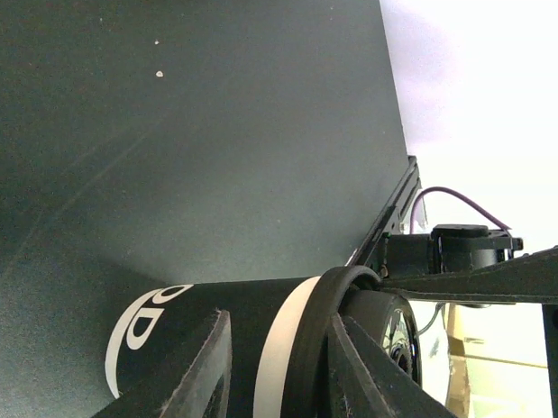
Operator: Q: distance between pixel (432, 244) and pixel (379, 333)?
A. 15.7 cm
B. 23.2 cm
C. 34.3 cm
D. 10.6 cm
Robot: C
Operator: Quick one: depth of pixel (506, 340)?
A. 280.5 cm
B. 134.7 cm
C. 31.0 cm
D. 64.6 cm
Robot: A
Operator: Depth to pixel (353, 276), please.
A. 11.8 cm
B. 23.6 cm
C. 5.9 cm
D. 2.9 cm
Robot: A
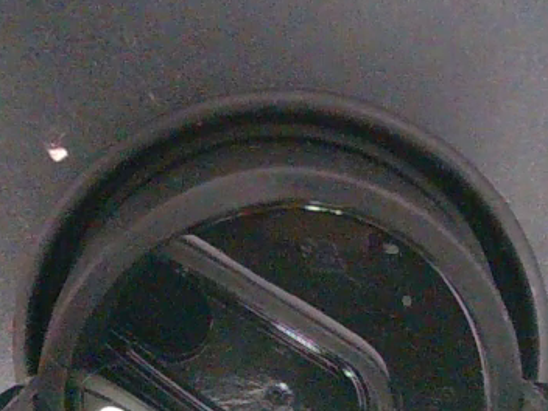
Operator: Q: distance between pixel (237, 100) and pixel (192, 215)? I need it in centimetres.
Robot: 2.7 cm
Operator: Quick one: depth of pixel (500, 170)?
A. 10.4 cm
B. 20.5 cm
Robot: A
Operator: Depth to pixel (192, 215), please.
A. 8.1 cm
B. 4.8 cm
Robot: A
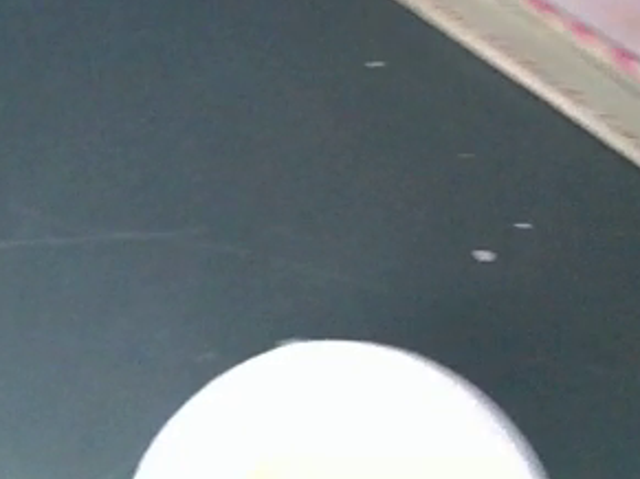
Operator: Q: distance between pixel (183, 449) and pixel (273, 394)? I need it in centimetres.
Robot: 2.1 cm
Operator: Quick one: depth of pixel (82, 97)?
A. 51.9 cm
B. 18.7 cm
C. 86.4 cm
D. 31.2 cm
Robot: D
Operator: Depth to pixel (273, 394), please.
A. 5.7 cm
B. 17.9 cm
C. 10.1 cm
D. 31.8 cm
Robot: B
